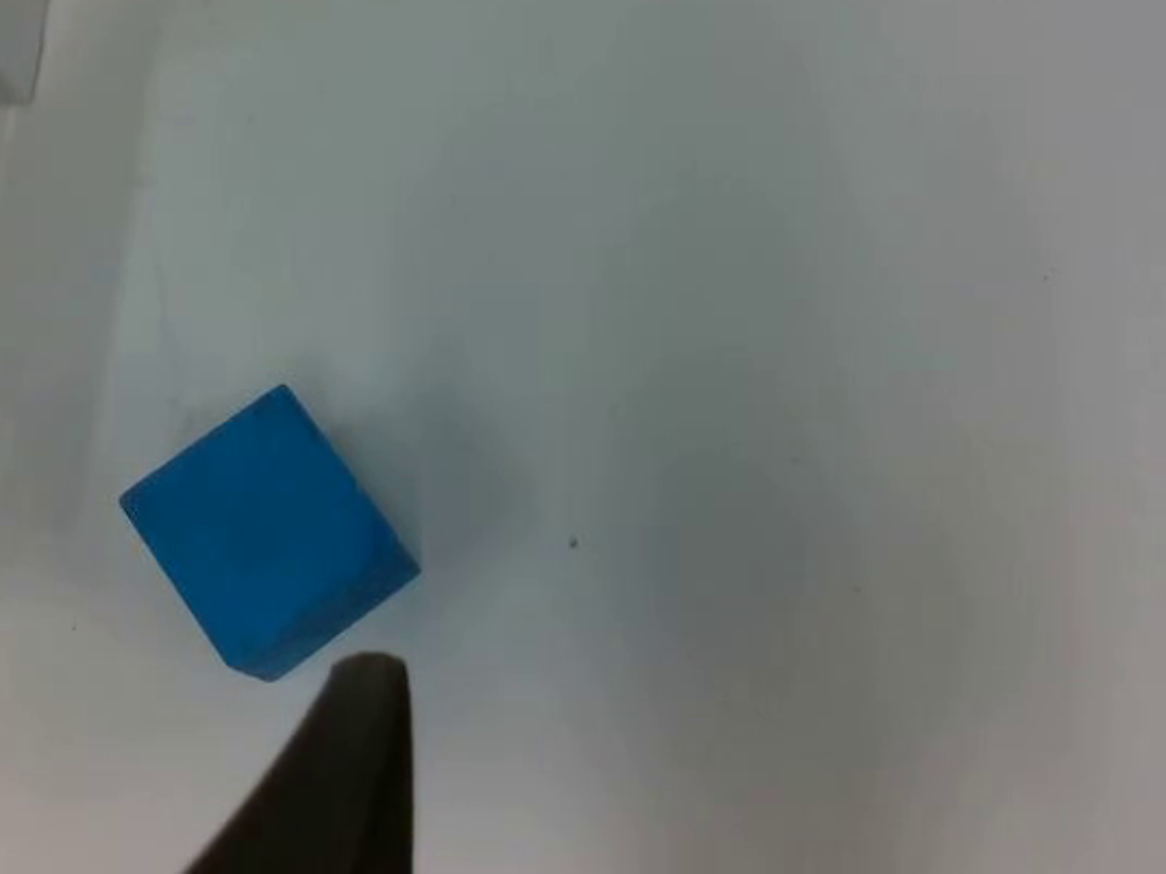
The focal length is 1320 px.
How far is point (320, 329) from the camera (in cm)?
37.6
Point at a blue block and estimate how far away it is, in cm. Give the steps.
Location: (279, 553)
Endpoints: (199, 440), (335, 633)
Size in the image = sqrt((335 - 199)^2 + (633 - 440)^2) = 236 px
True size ≈ 6.0 cm
Distance from the camera = focal length * true size / size in the image = 1320 * 6.0 / 236 = 33.6 cm
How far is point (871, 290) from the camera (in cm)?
36.8
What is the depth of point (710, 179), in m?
0.381
